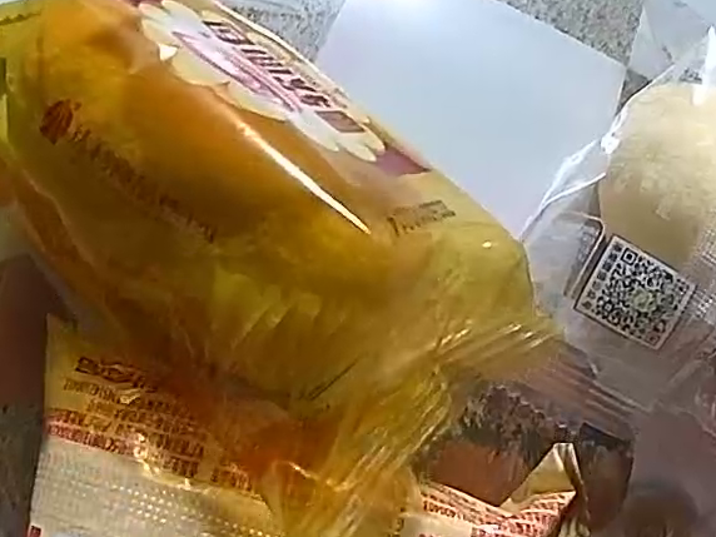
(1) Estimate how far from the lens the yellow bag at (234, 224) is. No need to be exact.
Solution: 10 centimeters or so.
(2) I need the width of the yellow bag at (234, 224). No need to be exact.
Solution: About 5 centimeters.
